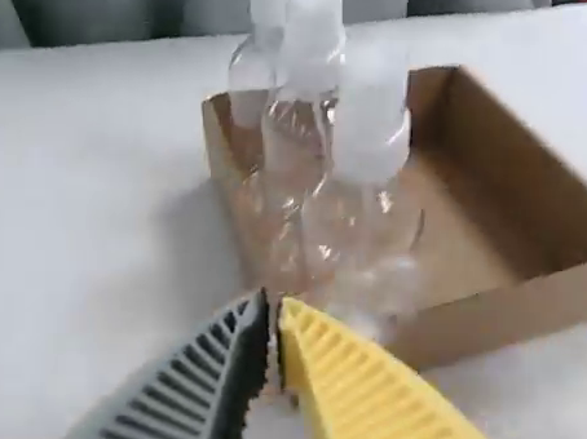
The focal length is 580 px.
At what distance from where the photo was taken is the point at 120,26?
50.0 centimetres

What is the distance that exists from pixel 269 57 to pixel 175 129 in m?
0.15

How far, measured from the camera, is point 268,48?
0.859ft

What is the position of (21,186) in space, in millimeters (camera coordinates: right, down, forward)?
(-161, -20, 352)

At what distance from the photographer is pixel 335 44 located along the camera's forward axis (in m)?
0.20

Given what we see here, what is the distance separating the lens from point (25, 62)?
0.46 metres

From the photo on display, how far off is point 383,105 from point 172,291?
17.3 cm

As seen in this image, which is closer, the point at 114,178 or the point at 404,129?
the point at 404,129

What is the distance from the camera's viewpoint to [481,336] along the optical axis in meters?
0.25

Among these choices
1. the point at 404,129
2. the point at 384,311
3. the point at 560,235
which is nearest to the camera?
the point at 404,129

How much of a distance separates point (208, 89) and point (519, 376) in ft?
0.96

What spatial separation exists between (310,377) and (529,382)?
185mm

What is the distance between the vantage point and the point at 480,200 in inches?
13.24

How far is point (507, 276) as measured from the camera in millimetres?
295

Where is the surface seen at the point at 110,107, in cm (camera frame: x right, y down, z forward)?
(-13.0, -7.9, 41.6)

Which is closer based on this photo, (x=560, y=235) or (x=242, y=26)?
(x=560, y=235)

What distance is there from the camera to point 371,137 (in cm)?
16.7

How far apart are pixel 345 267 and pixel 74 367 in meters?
0.13

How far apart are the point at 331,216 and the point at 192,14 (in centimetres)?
35.5

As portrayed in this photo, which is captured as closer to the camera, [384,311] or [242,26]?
[384,311]

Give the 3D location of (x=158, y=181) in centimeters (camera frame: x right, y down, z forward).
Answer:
(-8.2, -2.3, 35.6)

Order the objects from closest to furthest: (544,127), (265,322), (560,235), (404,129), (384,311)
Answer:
(265,322)
(404,129)
(384,311)
(560,235)
(544,127)

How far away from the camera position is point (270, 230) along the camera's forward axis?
0.806 feet
